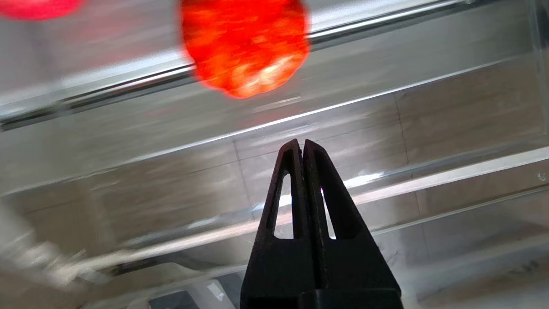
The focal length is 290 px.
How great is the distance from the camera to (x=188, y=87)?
28.7 cm

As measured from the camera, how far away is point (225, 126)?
0.290 meters

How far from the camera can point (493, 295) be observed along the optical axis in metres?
0.919

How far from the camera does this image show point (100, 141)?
289 mm

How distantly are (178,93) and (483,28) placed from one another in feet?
0.996

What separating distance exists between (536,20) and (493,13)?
0.040 m

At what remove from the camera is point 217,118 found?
290 mm

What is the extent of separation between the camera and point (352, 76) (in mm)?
288

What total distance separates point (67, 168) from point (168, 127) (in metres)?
0.108

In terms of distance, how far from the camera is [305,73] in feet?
0.940

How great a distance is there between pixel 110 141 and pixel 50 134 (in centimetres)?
5.8

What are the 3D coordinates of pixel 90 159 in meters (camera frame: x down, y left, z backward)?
(0.005, 0.180, -0.291)

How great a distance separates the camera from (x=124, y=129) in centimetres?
28.9

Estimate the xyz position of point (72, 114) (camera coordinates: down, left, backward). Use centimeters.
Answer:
(-3.8, 19.6, -28.7)

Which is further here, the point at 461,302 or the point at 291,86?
the point at 461,302

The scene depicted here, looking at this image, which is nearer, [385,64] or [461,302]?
[385,64]

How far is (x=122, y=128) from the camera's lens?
0.948ft

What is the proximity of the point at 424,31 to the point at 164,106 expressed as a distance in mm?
262

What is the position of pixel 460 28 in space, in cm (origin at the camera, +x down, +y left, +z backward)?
(-12.2, -18.0, -28.6)

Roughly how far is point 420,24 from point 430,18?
12mm
